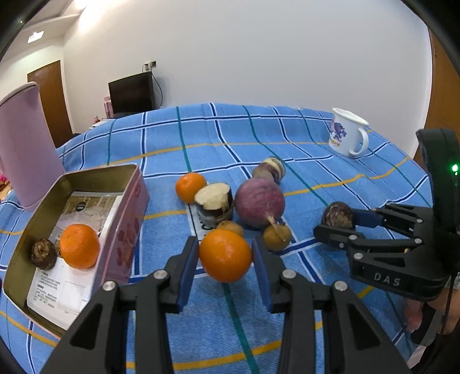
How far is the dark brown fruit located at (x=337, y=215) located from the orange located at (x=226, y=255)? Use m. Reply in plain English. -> My estimate is 0.120 m.
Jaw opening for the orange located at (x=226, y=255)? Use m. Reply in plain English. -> My estimate is 0.037 m.
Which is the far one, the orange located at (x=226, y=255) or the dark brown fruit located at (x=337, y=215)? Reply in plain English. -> The dark brown fruit is more distant.
